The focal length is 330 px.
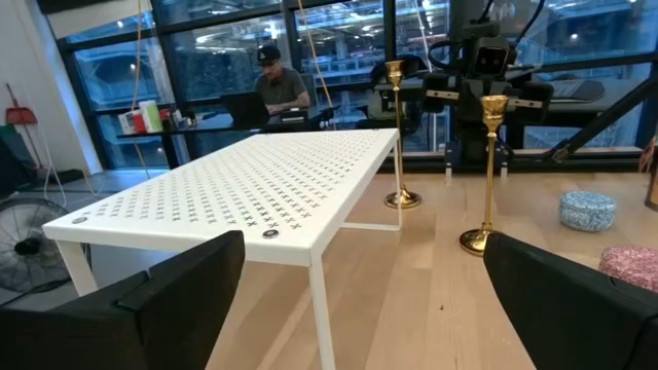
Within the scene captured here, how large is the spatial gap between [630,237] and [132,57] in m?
4.20

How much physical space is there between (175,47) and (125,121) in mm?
1391

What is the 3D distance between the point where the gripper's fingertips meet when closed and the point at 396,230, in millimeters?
412

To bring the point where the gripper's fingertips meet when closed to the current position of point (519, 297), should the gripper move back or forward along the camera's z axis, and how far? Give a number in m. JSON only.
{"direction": "back", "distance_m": 0.020}

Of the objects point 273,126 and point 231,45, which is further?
point 231,45

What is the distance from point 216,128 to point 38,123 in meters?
2.66

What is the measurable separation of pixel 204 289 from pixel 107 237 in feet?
0.67

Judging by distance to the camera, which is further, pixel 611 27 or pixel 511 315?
pixel 611 27

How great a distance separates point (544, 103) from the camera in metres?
0.50

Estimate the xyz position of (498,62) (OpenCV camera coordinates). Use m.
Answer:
(0.253, -0.193, 0.504)

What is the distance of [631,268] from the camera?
309mm

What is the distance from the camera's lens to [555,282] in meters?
0.08

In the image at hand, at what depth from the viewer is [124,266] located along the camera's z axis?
6.678ft

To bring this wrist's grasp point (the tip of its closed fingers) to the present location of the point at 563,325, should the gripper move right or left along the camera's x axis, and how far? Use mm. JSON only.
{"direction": "right", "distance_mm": 42}

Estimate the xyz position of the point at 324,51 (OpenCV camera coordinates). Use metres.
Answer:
(-0.073, -1.292, 3.143)

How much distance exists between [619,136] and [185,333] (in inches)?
128.03

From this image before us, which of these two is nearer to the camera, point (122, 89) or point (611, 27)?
point (611, 27)

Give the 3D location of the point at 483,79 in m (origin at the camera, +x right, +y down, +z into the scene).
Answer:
(0.235, -0.169, 0.513)

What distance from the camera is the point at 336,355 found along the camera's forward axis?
0.990ft

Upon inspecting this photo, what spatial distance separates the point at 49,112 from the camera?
3.47m

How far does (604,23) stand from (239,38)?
10.638 feet

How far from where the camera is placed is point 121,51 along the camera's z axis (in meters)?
3.47

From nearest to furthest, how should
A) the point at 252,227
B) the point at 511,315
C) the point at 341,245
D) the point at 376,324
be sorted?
the point at 511,315, the point at 252,227, the point at 376,324, the point at 341,245

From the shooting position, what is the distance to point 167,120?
2.48 m

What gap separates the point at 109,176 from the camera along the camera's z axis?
4.04m

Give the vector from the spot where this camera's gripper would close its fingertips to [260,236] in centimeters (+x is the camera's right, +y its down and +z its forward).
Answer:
(-5.3, 1.0, 9.1)

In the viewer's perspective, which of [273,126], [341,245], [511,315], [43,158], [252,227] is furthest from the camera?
[43,158]
